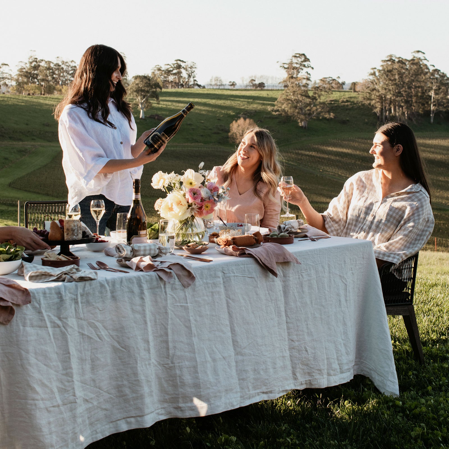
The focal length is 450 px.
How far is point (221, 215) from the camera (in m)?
3.18
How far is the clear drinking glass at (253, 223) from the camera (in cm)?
266.6
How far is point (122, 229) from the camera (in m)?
2.46
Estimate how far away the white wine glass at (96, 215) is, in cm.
234.0
